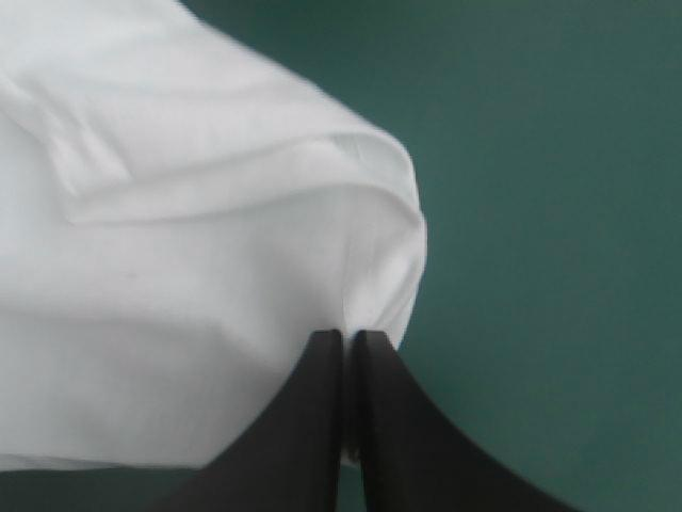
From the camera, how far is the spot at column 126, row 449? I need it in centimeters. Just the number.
15.7

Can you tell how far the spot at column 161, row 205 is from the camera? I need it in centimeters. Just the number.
15.8

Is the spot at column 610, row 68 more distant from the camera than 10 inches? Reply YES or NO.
NO

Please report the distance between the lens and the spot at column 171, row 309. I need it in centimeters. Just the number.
15.5

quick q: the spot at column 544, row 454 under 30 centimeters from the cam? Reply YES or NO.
YES

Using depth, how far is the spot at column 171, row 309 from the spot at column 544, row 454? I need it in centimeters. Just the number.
13.1

